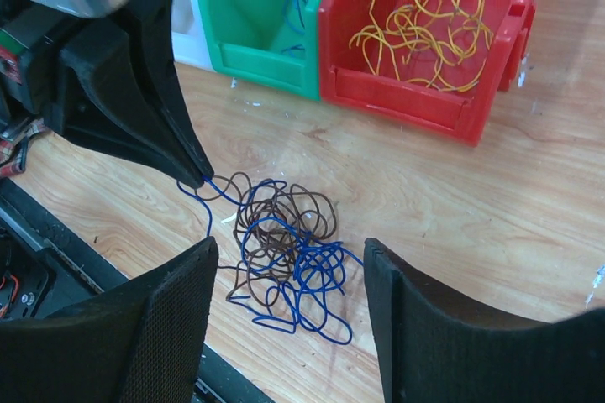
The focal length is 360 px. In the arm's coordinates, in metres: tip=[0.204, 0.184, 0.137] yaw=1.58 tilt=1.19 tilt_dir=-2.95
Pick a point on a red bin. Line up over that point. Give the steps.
Red bin: pixel (451, 112)
Going straight down, the gripper lands at: (372, 272)
Error right in the picture: about 0.066 m
Error up in the picture: about 0.092 m
Picture right, in the arm's axes = (cos(yaw), sin(yaw)) = (cos(1.58), sin(1.58)) = (-0.009, 1.000)
Picture up, in the arm's axes = (-sin(yaw), cos(yaw)) = (-1.000, -0.009)
Move = error right * picture right + error up * picture up = 0.066 * (-0.009, 1.000) + 0.092 * (-1.000, -0.009) = (-0.093, 0.065) m
Goal = tip + move = (0.204, 0.184) + (-0.093, 0.065) = (0.111, 0.249) m
Length of the move = sqrt((-0.093)^2 + 0.065^2) = 0.113 m
Lined up already (within 0.02 m)? 0.113 >= 0.02, so no
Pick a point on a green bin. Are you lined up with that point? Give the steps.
Green bin: pixel (255, 38)
Going straight down, the gripper lands at: (372, 272)
Error right in the picture: about -0.099 m
Error up in the picture: about 0.226 m
Picture right, in the arm's axes = (cos(yaw), sin(yaw)) = (cos(1.58), sin(1.58)) = (-0.009, 1.000)
Picture up, in the arm's axes = (-sin(yaw), cos(yaw)) = (-1.000, -0.009)
Move = error right * picture right + error up * picture up = -0.099 * (-0.009, 1.000) + 0.226 * (-1.000, -0.009) = (-0.225, -0.101) m
Goal = tip + move = (0.204, 0.184) + (-0.225, -0.101) = (-0.021, 0.083) m
Length of the move = sqrt((-0.225)^2 + (-0.101)^2) = 0.247 m
Lined up (within 0.02 m)? 0.247 >= 0.02, so no
